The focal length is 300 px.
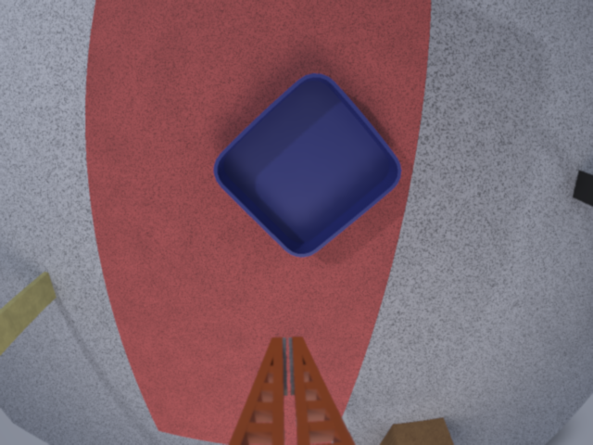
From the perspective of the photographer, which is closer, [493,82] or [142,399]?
[493,82]

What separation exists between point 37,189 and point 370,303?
166.8 cm

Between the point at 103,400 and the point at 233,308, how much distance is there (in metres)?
2.39

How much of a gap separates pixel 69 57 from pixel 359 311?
1.53 meters

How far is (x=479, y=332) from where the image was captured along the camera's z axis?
147.1 centimetres

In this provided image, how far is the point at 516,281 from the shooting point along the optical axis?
1.35 metres

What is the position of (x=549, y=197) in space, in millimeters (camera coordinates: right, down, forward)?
(1348, -136, 1165)

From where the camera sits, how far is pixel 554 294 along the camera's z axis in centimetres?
140.1

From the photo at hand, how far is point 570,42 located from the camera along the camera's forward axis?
857 mm

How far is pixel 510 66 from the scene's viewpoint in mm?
948

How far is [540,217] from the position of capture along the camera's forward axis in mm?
1206

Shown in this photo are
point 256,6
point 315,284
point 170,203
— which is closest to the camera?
point 256,6

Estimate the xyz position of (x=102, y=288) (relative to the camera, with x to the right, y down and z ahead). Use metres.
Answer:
(-1.058, 0.361, 1.346)

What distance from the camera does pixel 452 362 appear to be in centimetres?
155.4

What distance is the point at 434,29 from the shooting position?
0.92 meters

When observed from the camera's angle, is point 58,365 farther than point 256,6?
Yes

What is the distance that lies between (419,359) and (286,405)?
1272 mm
